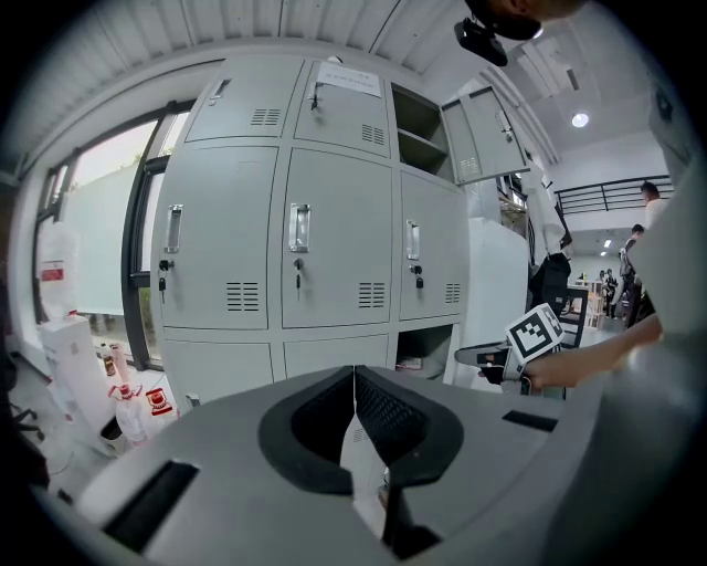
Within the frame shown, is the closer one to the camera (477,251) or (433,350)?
(477,251)

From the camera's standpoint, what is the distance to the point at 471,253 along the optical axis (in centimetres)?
50.9

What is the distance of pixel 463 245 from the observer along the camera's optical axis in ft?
1.644

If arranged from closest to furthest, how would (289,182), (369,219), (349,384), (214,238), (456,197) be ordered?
(349,384) → (214,238) → (289,182) → (369,219) → (456,197)

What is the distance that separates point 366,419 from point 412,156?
2.739ft

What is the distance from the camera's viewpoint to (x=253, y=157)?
29.3 centimetres

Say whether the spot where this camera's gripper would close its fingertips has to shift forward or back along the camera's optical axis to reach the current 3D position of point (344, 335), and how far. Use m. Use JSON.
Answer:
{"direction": "forward", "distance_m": 0.277}

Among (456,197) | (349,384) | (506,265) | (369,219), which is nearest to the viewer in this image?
(349,384)

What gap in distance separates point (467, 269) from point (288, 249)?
1.858 feet

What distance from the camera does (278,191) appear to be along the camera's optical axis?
0.320 metres

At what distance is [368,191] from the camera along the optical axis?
384 mm

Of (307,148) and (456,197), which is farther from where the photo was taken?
(456,197)

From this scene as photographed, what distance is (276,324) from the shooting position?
33.8 centimetres

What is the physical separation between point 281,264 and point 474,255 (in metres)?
0.601

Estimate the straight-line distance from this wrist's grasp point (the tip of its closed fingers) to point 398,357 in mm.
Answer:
647

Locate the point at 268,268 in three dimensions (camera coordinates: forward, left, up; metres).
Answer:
(0.327, 0.174, 0.035)

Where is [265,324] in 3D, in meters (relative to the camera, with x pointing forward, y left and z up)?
(0.330, 0.186, -0.085)

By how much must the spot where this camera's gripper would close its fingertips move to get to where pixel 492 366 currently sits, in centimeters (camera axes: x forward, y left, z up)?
(11.7, -24.0, -9.2)

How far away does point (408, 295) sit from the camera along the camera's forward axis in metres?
0.437

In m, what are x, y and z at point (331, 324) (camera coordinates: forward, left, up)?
(0.376, 0.046, -0.092)

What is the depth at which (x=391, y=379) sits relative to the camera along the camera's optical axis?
0.294 feet

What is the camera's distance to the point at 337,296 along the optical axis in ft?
1.236

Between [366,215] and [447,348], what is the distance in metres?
0.579

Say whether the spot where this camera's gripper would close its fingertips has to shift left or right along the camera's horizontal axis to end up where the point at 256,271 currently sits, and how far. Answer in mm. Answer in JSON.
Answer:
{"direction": "left", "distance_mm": 206}

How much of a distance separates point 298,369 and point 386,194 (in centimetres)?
48.9

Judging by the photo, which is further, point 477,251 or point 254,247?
point 477,251
